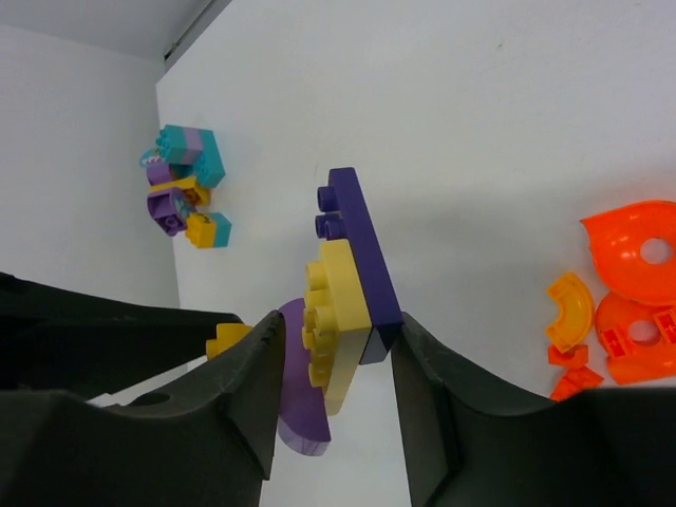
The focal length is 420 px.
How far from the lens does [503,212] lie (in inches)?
9.84

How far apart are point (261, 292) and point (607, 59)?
0.361 meters

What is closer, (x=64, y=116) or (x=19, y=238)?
(x=19, y=238)

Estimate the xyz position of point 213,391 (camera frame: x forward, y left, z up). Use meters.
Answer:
(0.079, 0.025, -0.026)

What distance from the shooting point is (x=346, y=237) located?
0.455 feet

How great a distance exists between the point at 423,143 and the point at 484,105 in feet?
0.160

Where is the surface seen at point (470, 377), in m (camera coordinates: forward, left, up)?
(0.086, -0.026, -0.025)

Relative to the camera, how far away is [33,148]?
0.579 metres

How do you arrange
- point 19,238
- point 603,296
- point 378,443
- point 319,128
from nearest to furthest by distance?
point 603,296 → point 378,443 → point 319,128 → point 19,238

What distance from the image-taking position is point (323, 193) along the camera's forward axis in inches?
6.11

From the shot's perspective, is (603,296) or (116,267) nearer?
(603,296)

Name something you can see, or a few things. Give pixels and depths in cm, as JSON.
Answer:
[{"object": "pale yellow plate", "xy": [340, 306], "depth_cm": 12.2}, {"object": "wall", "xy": [79, 158], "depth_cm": 61.6}]

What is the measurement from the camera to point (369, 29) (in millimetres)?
315

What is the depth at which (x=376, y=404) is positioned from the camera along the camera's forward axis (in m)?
0.341

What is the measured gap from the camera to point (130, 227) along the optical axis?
0.658 metres

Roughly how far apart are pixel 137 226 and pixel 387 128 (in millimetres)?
511

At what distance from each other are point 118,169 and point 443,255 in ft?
1.895

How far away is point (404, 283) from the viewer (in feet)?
1.017
